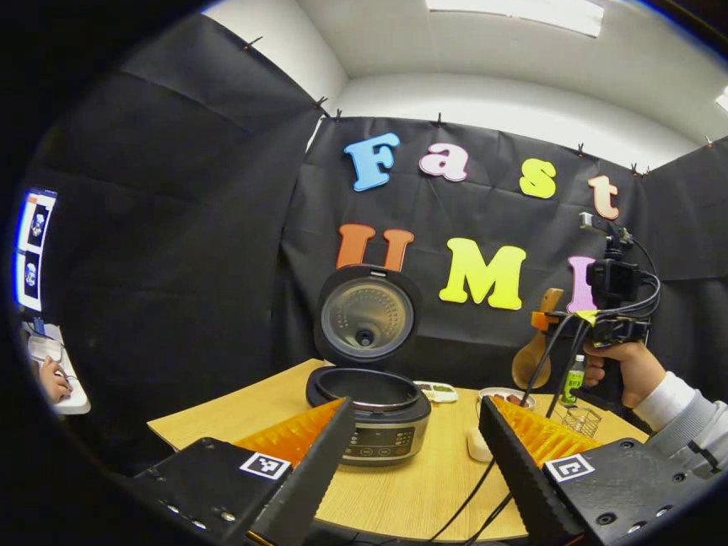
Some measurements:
Judge whether the spot at (x=496, y=265) lies more than 130 cm away from the camera. Reply YES or NO. NO
How far does the spot at (x=387, y=181) lie from the point of view of this shot? (in cm) 109.7 cm
Judging from the image, how far is the spot at (x=240, y=213) from the spot at (x=554, y=125)? (in cm) 160.7 cm
In terms of depth, which comes first from the camera: the spot at (x=563, y=222) or the spot at (x=391, y=157)? the spot at (x=563, y=222)
distance camera the spot at (x=554, y=125)
(in cm) 98.6 cm
Depth to the spot at (x=246, y=380), please. (in cm) 97.9 cm
